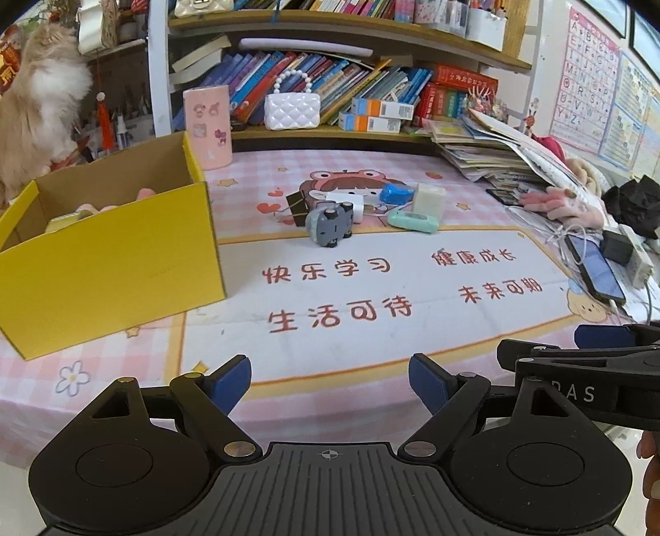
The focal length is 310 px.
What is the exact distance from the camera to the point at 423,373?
122 millimetres

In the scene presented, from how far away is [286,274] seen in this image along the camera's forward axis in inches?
12.28

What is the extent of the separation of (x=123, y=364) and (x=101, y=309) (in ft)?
0.166

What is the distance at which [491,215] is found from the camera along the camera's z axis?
0.472m

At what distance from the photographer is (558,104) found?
0.894 metres

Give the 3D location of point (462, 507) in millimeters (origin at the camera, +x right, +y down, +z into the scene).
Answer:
(23, 40, 41)

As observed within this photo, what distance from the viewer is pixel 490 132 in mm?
517

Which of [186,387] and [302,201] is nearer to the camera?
[186,387]

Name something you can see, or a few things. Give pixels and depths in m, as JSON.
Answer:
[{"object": "mint green case", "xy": [413, 222], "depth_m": 0.387}, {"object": "pale cube", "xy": [429, 200], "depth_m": 0.388}, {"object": "yellow cardboard box", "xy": [111, 256], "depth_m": 0.190}, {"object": "pink cylinder", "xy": [208, 126], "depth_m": 0.471}, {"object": "grey toy car", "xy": [330, 225], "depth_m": 0.337}, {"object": "black binder clip", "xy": [296, 206], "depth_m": 0.371}]

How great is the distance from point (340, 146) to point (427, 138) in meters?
0.222

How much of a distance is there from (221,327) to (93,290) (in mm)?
119

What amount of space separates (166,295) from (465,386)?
24.0cm

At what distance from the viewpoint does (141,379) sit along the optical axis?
20.3 cm

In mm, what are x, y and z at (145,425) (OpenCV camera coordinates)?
(-47, 36, 62)

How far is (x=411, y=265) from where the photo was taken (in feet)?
1.115

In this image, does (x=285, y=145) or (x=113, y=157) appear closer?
(x=113, y=157)

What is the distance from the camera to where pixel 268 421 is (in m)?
0.195

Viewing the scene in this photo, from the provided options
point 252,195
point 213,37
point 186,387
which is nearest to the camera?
point 186,387
